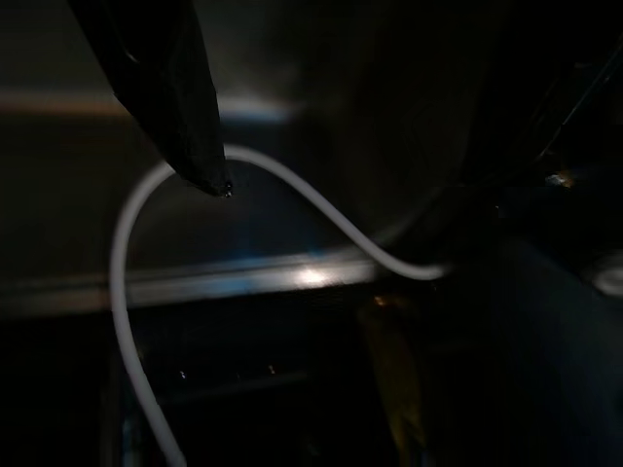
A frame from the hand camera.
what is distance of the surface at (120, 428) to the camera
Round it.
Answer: Approximately 0.29 m.
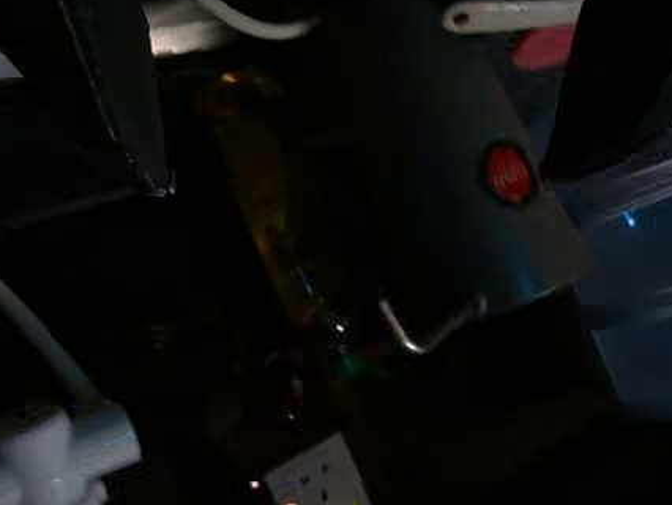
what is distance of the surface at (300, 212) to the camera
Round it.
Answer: Approximately 0.54 m.
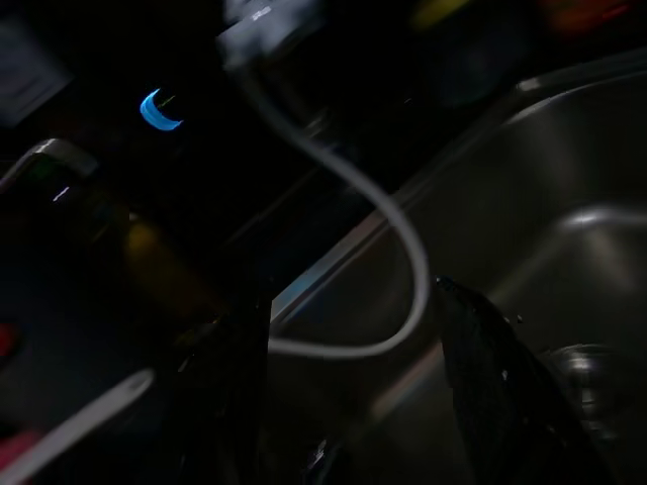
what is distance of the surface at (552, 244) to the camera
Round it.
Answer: Approximately 0.54 m.
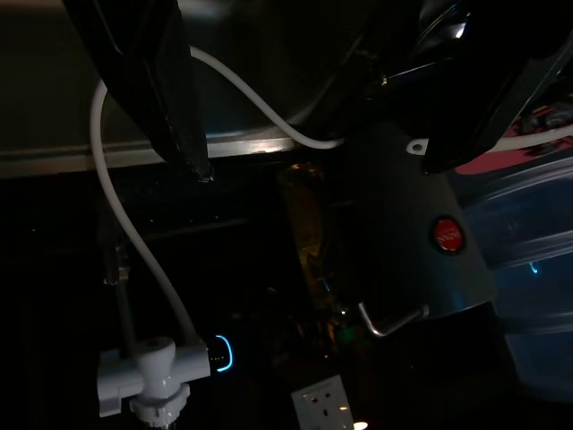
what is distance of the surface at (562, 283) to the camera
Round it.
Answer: Approximately 0.49 m.
